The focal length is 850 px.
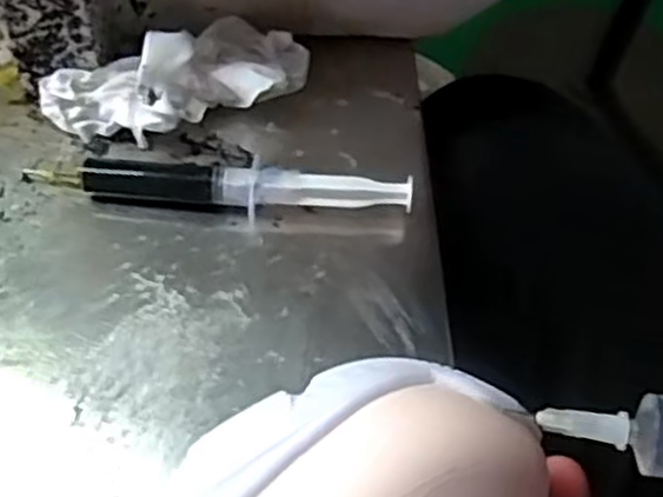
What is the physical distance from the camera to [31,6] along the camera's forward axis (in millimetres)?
361

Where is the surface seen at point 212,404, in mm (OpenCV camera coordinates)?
(-46, 61, 332)

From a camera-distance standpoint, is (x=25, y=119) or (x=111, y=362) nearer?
(x=111, y=362)

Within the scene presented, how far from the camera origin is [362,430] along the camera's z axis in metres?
0.173

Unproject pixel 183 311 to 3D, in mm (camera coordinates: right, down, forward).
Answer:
(-62, 26, 354)

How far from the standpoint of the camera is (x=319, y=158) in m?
0.403

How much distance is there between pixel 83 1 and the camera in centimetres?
36.2

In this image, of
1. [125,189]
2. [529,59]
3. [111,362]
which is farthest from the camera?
[529,59]

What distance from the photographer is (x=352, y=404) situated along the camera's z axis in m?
0.177

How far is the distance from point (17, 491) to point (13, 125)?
0.174 m

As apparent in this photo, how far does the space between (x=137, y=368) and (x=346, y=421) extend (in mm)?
184

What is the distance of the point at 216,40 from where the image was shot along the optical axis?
40.3 cm

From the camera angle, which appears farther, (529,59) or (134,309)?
(529,59)

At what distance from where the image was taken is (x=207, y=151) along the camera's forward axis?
40.0 centimetres

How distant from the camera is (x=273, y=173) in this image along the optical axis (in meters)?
0.376

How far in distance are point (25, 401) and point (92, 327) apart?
0.038 meters

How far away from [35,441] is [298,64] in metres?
0.208

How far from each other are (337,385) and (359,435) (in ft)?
0.042

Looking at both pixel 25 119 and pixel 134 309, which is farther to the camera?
pixel 25 119

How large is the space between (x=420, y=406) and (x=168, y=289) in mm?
204

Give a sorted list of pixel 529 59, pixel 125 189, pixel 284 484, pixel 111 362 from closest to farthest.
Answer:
1. pixel 284 484
2. pixel 111 362
3. pixel 125 189
4. pixel 529 59

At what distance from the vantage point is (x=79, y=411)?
12.99 inches

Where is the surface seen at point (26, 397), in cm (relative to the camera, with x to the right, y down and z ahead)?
(-12.0, 5.9, 33.4)
